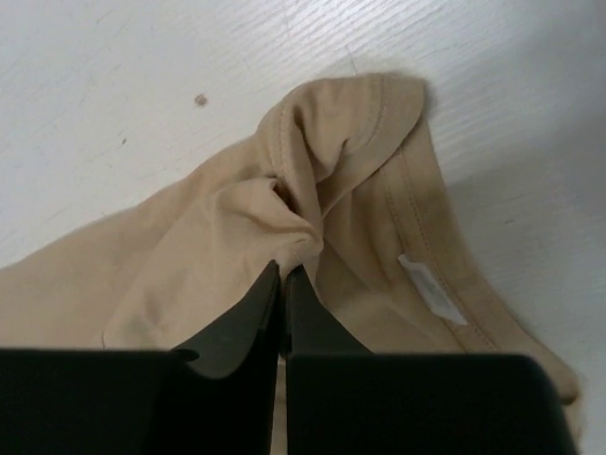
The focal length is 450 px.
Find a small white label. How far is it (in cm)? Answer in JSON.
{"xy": [429, 288], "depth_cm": 20.6}
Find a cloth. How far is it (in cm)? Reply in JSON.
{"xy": [334, 190], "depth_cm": 19.6}
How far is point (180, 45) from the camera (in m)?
0.206
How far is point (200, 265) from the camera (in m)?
0.228
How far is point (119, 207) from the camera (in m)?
0.260
